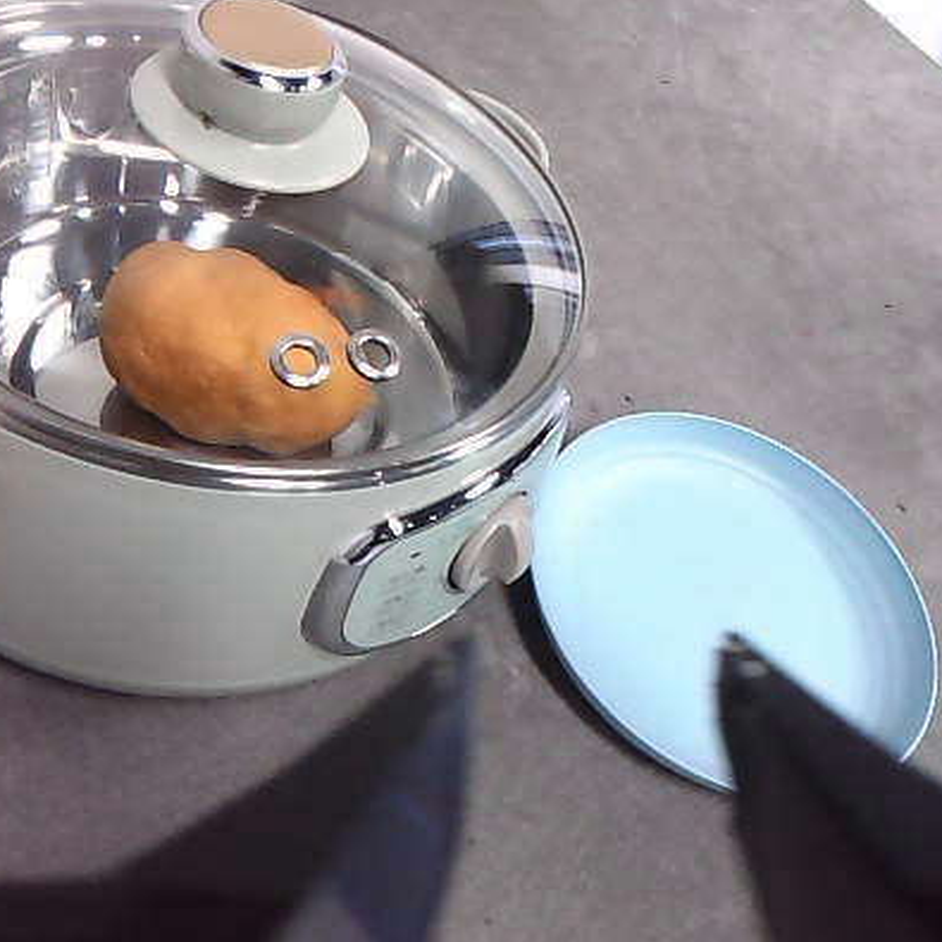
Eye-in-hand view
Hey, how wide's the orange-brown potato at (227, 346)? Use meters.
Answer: 0.064m
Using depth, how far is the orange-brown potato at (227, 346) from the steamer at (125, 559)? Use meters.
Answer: 0.080m
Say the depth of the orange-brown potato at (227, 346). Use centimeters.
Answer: 35.1cm
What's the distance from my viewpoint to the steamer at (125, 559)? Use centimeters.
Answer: 30.4cm
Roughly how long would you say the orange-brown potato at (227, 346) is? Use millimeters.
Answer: 90mm
